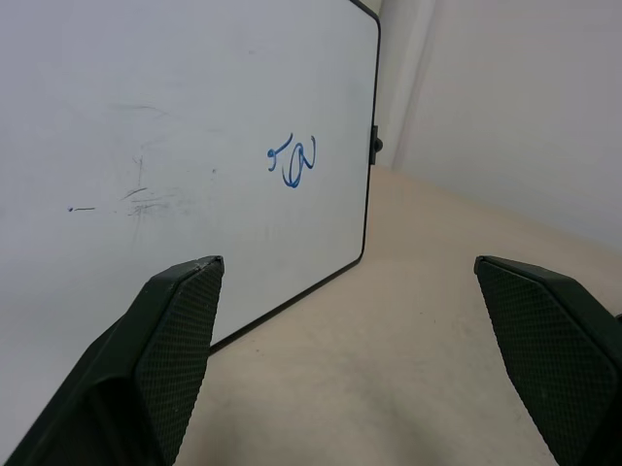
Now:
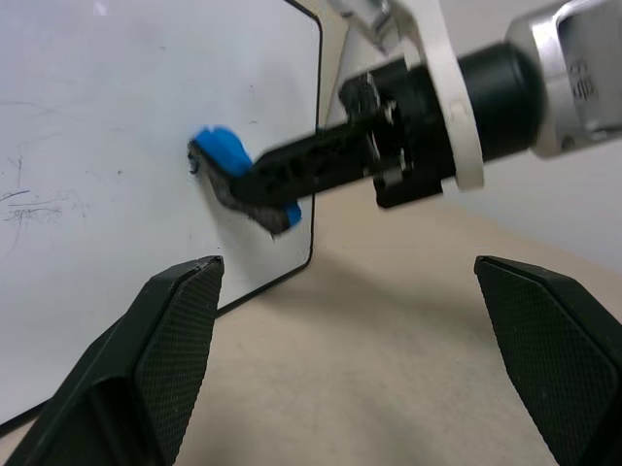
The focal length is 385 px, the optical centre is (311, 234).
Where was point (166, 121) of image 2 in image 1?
[253, 122]
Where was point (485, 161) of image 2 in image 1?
moved
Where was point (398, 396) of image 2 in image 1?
[463, 388]
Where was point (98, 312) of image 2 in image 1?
hidden
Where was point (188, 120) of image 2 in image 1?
[269, 120]
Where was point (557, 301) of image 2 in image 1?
on the gripper
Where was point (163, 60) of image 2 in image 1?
[253, 64]
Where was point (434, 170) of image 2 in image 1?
moved
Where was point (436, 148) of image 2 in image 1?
moved
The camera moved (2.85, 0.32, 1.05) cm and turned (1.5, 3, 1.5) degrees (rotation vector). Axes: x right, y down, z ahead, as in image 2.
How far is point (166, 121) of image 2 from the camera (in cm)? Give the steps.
In image 1: (253, 122)
Lens distortion: small
Corrected for the turn = (253, 122) rotated by (-1.5, -3, -1.5) degrees = (230, 134)
Disparity in x = 230 − 166 = 64 px
Pixels from centre = 230 − 311 = -81 px
Depth = (focal length × move right − pixels from centre × move ahead) ÷ disparity = (385 × 2.85 − (-81) × 1.05) ÷ 64 = (1097.25 − (-85.05)) ÷ 64 = 1182.3 ÷ 64 = 18.5 cm
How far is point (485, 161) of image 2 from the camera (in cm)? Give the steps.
In image 1: it moved, so can't triangulate
Estimated depth ≈ 16.5 cm
